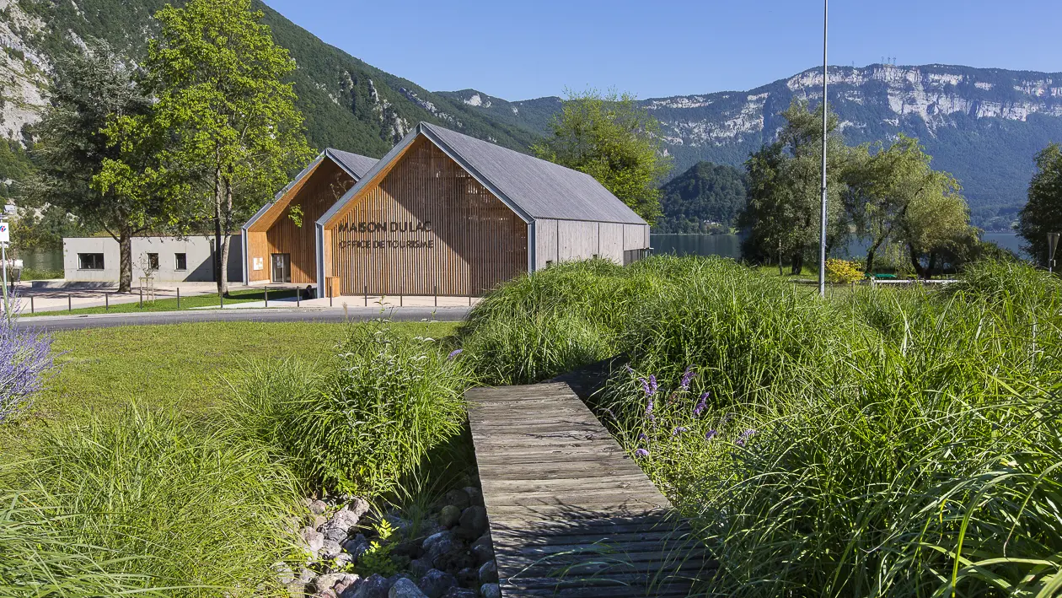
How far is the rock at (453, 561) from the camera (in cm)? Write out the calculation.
Edges: (434, 567), (472, 556)
Real size ≈ 29.6 cm
Size in the image = √((472 - 434)² + (567 - 556)²) = 40 px
Focal length ≈ 730 px
Distance from the camera = focal length · real size / size in the image = 730 · 29.6 / 40 = 540.2 cm
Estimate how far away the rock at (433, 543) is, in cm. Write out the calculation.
Edges: (422, 543), (451, 543)
Real size ≈ 22.4 cm
Size in the image = 451 - 422 = 29 px
Distance from the camera = focal length · real size / size in the image = 730 · 22.4 / 29 = 563.9 cm
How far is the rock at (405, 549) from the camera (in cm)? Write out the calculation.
Edges: (391, 552), (422, 550)
Real size ≈ 24.5 cm
Size in the image = √((422 - 391)² + (552 - 550)²) = 31 px
Distance from the camera = focal length · real size / size in the image = 730 · 24.5 / 31 = 576.9 cm
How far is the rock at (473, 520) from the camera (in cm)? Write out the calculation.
Edges: (474, 505), (474, 539)
Real size ≈ 28.2 cm
Size in the image = 539 - 505 = 34 px
Distance from the camera = focal length · real size / size in the image = 730 · 28.2 / 34 = 605.5 cm
